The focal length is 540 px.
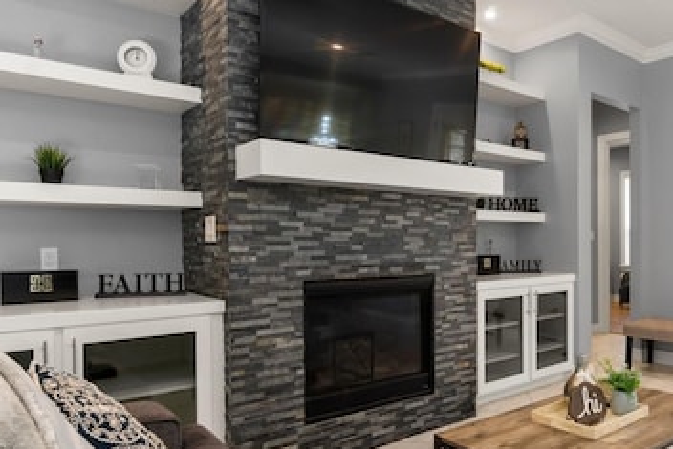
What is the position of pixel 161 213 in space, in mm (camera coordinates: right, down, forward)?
(-967, -54, 3317)

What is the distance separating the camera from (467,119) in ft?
11.1

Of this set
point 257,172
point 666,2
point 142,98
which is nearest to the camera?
point 257,172

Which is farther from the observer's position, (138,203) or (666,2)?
(666,2)

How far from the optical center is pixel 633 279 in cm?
486

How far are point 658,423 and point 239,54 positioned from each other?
8.24 feet

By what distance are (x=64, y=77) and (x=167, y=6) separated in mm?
784

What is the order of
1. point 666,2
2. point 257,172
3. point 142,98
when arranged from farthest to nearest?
point 666,2 > point 142,98 > point 257,172

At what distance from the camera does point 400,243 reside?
3.24 metres

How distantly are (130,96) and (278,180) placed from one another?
91cm

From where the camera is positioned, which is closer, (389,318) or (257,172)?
(257,172)

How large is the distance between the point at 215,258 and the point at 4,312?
0.87 metres

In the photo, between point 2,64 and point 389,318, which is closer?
point 2,64

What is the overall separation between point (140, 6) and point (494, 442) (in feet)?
9.68

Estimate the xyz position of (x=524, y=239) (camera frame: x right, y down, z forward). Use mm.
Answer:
(1720, 141, 4682)

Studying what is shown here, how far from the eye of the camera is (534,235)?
15.1 ft

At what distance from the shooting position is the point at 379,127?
9.85 feet

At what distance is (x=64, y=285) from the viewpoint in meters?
2.90

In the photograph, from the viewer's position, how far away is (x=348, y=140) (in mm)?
2895

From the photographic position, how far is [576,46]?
429 centimetres

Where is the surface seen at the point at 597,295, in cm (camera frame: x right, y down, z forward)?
(341, 92, 653)

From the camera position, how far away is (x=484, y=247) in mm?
4595

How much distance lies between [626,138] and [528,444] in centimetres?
605
